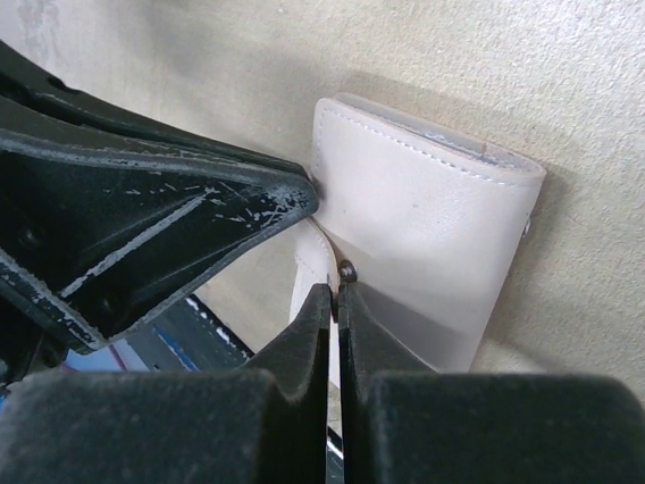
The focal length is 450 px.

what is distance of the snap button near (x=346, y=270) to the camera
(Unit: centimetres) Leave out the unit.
15.4
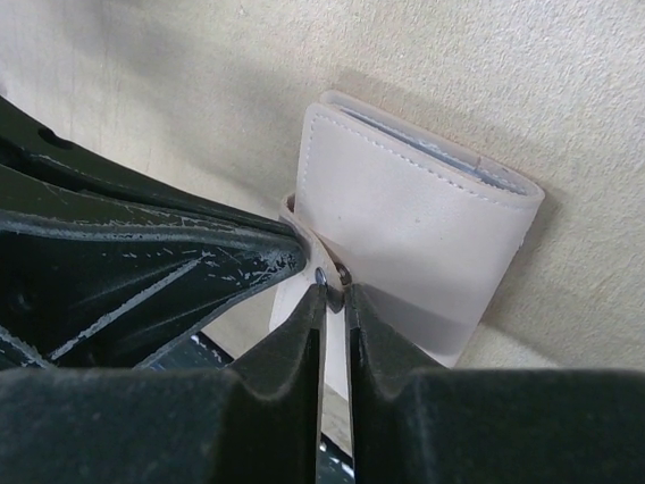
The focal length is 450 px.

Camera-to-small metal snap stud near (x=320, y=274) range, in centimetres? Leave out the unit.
14.9
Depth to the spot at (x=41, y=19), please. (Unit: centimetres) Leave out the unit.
26.4
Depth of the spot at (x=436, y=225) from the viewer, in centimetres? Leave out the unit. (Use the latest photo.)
12.2
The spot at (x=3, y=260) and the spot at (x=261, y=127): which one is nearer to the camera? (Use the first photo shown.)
spot at (x=3, y=260)
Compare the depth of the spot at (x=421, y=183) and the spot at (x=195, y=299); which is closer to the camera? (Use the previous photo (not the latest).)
spot at (x=421, y=183)
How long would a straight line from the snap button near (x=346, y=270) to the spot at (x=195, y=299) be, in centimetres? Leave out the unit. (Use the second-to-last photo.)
17.6
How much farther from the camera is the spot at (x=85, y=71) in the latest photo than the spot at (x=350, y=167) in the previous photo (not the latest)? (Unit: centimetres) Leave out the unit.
11.4
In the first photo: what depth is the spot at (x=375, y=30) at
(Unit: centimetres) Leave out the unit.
13.8
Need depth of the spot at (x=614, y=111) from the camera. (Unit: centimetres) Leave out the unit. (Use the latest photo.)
10.2
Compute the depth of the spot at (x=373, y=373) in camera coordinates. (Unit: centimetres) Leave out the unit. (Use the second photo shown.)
7.5
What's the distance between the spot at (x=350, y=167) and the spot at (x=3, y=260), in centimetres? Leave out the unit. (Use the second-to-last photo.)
9.7
